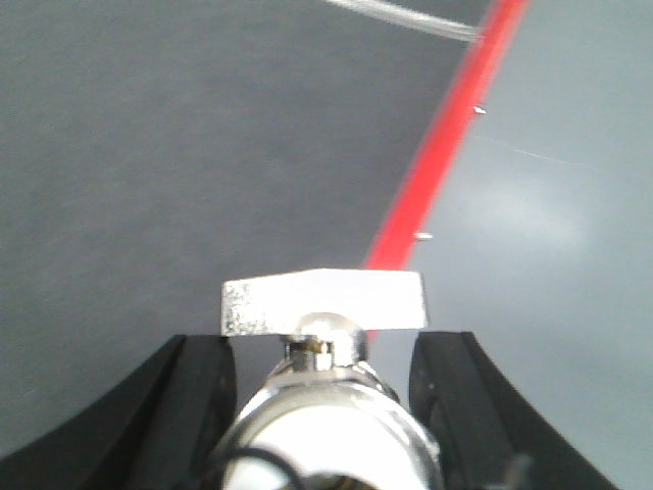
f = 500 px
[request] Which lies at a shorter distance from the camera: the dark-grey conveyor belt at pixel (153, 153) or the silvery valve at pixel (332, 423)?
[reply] the silvery valve
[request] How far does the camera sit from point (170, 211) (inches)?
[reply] 19.0 inches
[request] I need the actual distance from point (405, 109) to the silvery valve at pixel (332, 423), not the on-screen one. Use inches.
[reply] 19.9 inches
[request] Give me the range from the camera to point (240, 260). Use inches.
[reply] 18.2 inches
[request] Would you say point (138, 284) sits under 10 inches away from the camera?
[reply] no
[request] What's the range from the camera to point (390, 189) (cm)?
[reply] 50.4 centimetres
